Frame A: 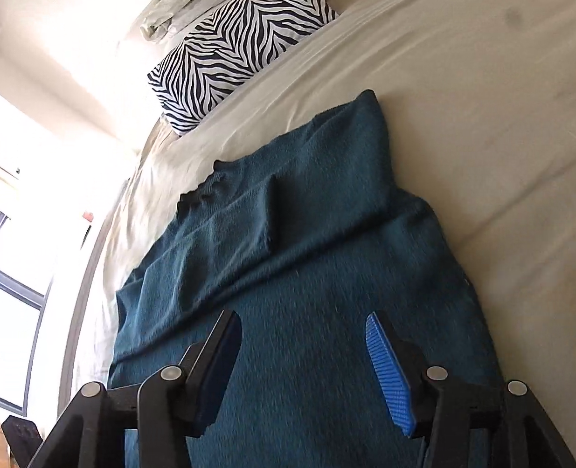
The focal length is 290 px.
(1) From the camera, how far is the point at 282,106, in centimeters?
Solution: Depth: 41.8 cm.
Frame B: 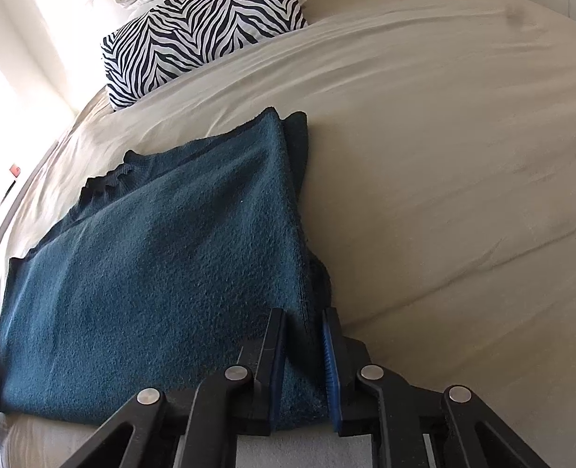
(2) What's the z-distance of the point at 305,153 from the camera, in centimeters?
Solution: It's about 22.8 cm away.
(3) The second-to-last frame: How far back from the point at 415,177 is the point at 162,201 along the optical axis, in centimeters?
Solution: Looks like 38.1 cm.
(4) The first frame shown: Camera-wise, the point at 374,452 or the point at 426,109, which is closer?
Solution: Pretty sure it's the point at 374,452.
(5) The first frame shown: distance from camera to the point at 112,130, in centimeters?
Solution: 207.6 cm or so.
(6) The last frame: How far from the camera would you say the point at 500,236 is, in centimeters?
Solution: Its depth is about 14.1 cm.
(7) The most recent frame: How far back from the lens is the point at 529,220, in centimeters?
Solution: It's about 13.7 cm away.
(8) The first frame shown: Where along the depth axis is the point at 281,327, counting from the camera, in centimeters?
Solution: It's 21.2 cm away.
